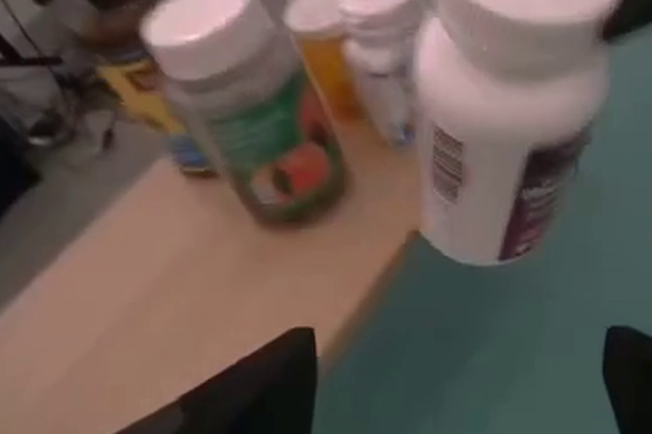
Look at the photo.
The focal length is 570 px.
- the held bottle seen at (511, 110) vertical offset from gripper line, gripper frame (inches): up by 1.5
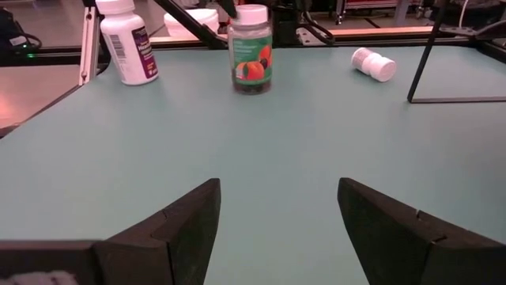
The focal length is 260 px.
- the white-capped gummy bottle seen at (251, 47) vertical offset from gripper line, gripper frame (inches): up by 2.2
